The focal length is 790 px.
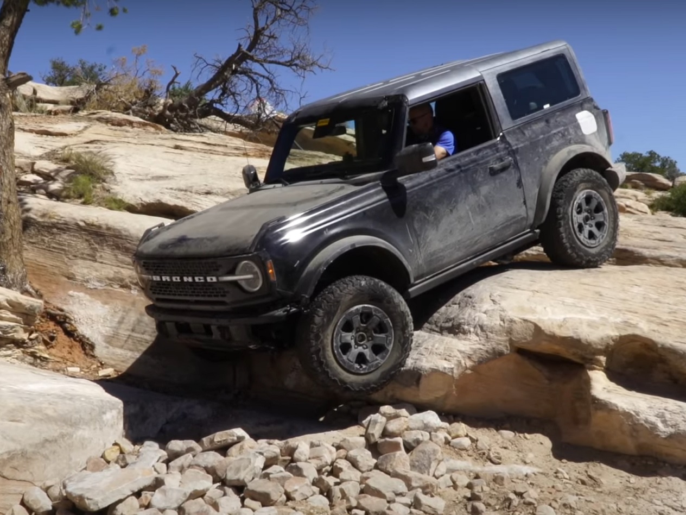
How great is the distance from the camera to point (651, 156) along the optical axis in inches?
1351

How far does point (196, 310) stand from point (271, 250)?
777mm

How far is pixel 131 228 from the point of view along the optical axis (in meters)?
7.87

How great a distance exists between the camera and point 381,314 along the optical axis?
17.4 ft

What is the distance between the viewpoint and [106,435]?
17.6 ft

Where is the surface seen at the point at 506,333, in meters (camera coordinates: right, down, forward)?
(1.18, 0.55, 5.71)

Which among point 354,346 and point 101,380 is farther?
point 101,380

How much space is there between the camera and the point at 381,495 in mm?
4505

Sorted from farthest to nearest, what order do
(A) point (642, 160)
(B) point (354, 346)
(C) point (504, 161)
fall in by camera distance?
(A) point (642, 160), (C) point (504, 161), (B) point (354, 346)

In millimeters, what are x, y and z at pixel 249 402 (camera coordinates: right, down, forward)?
(-765, 1189, 6440)

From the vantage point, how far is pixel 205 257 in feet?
16.8

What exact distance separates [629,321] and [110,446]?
3.74 meters

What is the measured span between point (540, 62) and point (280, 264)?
3368 mm

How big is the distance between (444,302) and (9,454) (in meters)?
3.38

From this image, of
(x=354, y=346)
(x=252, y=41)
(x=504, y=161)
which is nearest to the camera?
(x=354, y=346)

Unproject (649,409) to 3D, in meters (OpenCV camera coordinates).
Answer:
(1.98, 0.98, 5.11)

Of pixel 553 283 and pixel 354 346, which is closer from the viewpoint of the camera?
pixel 354 346

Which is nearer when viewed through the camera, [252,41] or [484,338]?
[484,338]

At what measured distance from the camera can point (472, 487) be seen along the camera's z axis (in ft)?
15.5

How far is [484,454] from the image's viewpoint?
517 centimetres

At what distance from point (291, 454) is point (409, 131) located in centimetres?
267

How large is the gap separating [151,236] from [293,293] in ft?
4.92

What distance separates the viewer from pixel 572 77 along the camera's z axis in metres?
7.04
